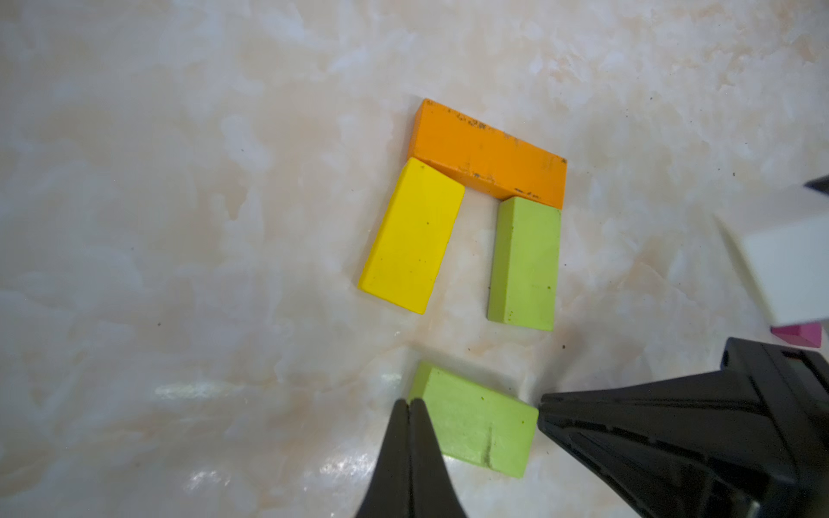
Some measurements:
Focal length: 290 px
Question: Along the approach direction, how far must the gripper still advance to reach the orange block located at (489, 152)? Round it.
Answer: approx. 9 centimetres

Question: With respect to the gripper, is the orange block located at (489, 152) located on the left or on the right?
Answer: right

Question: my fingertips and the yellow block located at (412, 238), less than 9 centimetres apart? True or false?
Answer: true

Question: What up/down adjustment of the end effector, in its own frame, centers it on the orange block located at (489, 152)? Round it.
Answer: up: 6 centimetres

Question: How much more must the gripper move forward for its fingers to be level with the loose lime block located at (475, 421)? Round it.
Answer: approx. 2 centimetres

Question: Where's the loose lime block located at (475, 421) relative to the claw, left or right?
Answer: right

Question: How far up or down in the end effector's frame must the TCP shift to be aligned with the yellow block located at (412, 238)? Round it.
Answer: up: 4 centimetres

